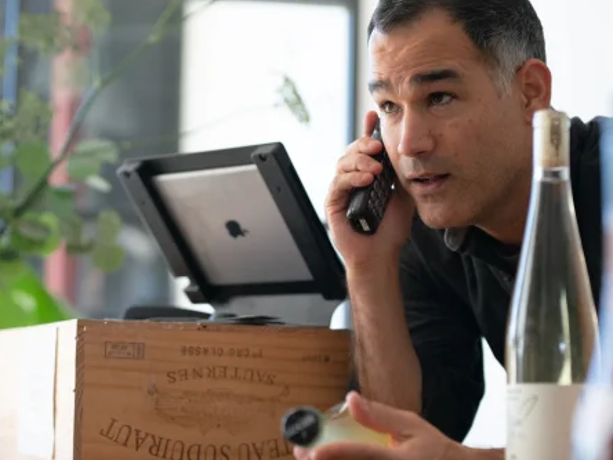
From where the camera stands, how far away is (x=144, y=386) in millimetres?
1433

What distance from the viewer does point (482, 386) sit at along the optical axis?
75.9 inches

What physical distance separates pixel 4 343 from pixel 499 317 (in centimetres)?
66

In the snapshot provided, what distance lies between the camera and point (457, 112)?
1770 millimetres

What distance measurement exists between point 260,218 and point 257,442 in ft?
1.21

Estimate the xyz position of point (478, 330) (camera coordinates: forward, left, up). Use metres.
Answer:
(2.03, -0.24, -0.14)

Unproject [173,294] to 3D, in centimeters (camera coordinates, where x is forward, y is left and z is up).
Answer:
(431, 40, -19)

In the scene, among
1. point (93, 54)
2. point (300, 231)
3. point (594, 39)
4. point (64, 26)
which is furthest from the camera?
point (93, 54)

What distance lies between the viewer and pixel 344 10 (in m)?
4.50

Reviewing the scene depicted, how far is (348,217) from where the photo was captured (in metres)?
1.74

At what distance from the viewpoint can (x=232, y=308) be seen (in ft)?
6.51

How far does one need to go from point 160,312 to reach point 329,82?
8.90 feet

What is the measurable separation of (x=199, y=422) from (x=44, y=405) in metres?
0.19

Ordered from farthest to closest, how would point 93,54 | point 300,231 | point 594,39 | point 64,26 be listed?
point 93,54 > point 594,39 > point 64,26 > point 300,231

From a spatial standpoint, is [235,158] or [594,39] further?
[594,39]

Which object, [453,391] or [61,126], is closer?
[453,391]

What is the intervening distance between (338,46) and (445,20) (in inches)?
109

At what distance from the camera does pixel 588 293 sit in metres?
0.97

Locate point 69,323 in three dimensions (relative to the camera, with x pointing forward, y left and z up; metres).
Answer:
(1.44, 0.24, -0.09)

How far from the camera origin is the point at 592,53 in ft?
10.8

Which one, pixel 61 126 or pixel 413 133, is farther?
pixel 61 126

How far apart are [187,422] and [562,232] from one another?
1.99ft

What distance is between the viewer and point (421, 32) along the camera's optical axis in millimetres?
1738
